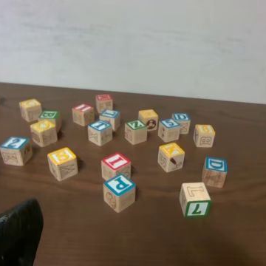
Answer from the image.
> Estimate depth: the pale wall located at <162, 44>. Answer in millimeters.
558 mm
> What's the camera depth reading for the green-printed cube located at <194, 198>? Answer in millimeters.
282 mm
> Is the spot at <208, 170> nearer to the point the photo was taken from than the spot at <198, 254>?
nope
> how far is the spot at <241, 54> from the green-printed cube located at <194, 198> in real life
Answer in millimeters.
424 mm
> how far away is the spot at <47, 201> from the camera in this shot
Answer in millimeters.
315 mm
